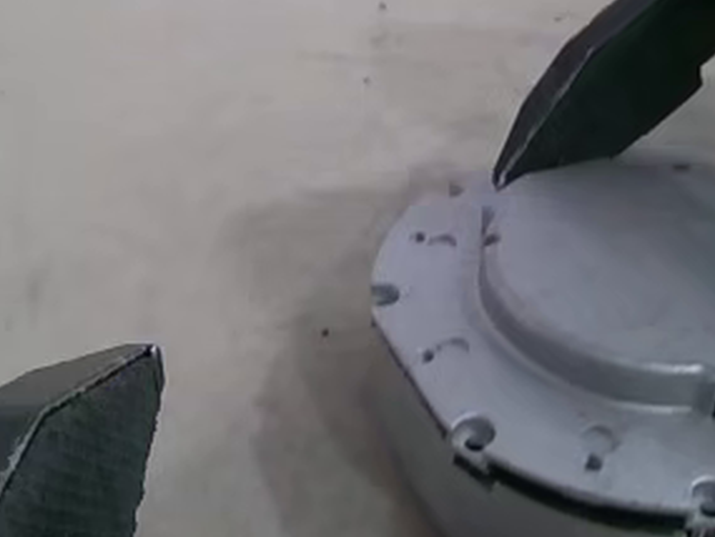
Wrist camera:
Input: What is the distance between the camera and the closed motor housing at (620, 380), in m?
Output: 0.144
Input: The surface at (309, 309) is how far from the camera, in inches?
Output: 8.1
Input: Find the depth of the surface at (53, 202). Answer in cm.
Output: 23.1
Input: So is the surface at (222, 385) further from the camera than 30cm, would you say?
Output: No.
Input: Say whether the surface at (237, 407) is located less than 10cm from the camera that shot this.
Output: No.
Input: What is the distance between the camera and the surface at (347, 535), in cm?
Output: 16.6
